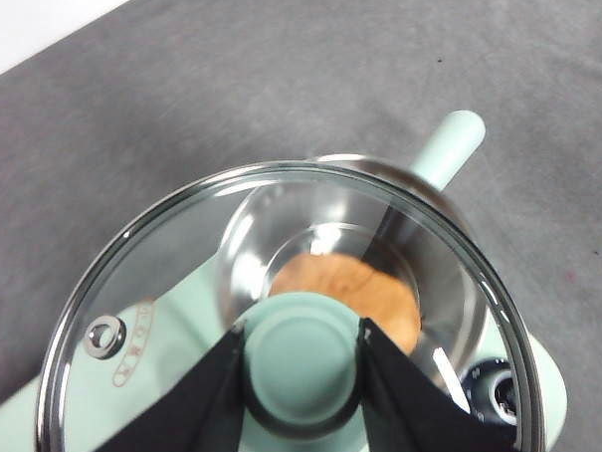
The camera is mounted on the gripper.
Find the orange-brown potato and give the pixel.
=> (359, 291)
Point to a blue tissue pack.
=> The camera can't see the blue tissue pack from here.
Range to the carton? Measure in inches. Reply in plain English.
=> I can't find the carton in this picture.
